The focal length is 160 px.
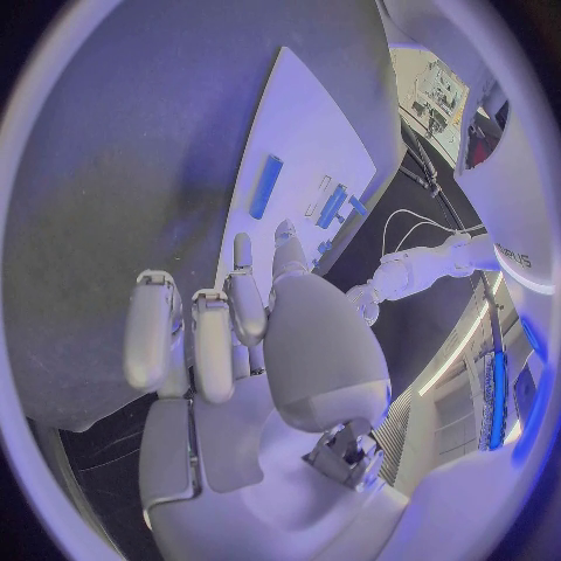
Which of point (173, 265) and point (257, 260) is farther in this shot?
point (257, 260)

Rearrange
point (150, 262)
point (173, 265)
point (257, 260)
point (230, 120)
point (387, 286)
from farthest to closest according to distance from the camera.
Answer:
point (387, 286) > point (257, 260) > point (173, 265) > point (150, 262) > point (230, 120)

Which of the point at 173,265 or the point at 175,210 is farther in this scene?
the point at 173,265

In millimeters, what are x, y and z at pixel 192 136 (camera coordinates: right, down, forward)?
(-54, -75, 78)

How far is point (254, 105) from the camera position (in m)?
0.09

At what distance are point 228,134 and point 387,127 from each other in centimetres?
34.4

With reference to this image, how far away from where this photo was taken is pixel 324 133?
14.3 cm

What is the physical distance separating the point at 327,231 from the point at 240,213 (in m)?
0.27

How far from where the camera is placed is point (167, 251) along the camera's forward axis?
123mm

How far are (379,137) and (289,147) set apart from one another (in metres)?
0.25

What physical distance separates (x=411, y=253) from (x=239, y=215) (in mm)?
499

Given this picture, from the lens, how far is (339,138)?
163mm

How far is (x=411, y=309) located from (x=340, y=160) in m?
0.98

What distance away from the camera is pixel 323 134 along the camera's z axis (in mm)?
144

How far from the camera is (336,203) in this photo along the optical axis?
0.22 meters

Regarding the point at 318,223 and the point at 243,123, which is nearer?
the point at 243,123

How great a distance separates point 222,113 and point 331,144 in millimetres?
141

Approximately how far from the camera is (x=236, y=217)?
0.15 m

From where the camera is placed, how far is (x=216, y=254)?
6.86 inches

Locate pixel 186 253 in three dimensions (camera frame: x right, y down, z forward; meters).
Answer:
(-0.087, -0.021, 0.141)

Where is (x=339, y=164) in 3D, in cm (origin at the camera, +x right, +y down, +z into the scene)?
(9.8, -14.1, 20.4)

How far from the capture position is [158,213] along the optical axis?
9.5cm

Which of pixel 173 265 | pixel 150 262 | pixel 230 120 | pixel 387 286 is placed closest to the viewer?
pixel 230 120
